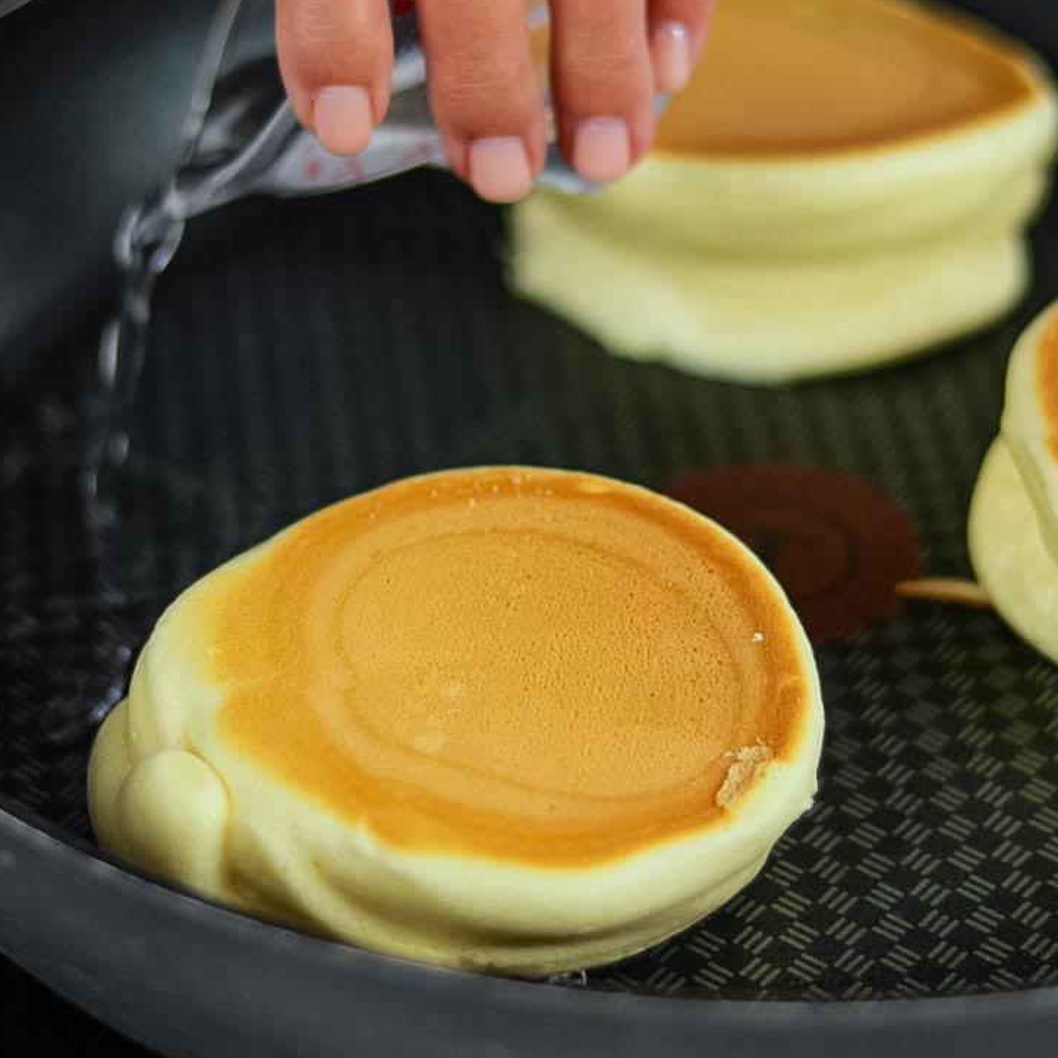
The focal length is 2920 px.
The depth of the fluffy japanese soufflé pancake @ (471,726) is forty-one centimetres.
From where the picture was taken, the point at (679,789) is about forty-one centimetres away.
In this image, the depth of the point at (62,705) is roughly forty-six centimetres.
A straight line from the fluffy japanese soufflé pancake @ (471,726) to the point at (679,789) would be three centimetres long.
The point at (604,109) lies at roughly forty-six centimetres from the camera.
